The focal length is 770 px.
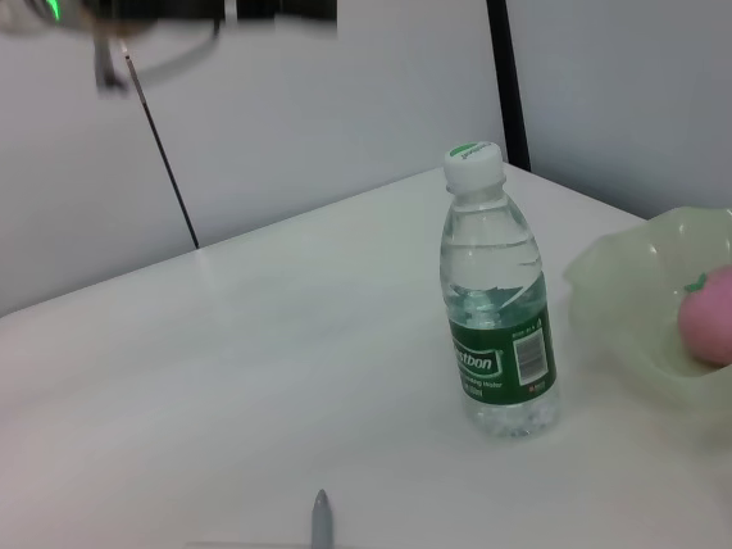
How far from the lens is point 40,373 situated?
690 millimetres

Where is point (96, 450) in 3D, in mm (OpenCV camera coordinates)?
(-192, 126, 563)

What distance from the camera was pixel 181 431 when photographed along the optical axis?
0.56 metres

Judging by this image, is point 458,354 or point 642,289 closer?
point 458,354

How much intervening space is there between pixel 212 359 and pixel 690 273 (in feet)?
1.24

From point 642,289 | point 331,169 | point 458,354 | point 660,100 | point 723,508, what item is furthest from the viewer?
point 331,169

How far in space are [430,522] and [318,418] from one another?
135 millimetres

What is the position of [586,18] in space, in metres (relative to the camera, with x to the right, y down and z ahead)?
(0.210, -0.243, 0.740)

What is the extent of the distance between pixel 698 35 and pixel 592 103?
0.18 m

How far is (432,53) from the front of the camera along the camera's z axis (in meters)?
0.89

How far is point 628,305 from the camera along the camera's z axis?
0.54m

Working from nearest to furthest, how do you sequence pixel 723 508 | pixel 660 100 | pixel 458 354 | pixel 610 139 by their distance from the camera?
pixel 723 508
pixel 458 354
pixel 660 100
pixel 610 139

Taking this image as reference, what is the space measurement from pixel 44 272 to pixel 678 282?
24.77 inches

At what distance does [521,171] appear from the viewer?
0.87 meters

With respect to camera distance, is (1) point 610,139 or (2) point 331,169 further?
(2) point 331,169

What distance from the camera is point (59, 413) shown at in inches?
24.47

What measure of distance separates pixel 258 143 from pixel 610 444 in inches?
21.72

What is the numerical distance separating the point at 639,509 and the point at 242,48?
615mm

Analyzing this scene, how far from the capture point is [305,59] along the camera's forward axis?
0.85 m

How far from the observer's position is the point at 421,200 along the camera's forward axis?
86.1cm

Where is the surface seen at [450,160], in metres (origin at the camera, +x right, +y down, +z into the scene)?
(0.045, -0.060, 0.411)

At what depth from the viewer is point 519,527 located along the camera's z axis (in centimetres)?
40.8

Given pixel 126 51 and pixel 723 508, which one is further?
pixel 126 51
